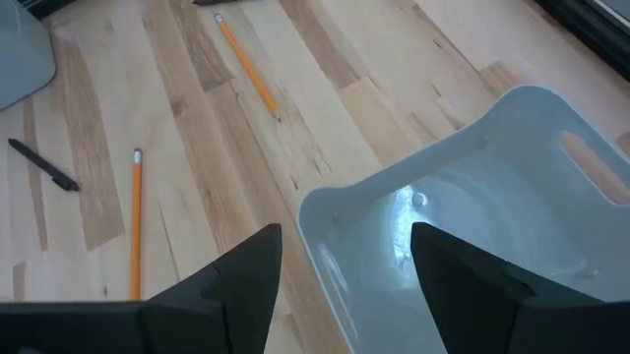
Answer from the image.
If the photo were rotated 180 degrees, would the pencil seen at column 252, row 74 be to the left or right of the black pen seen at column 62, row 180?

left

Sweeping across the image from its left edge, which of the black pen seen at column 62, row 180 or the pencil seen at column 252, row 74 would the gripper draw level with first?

the black pen

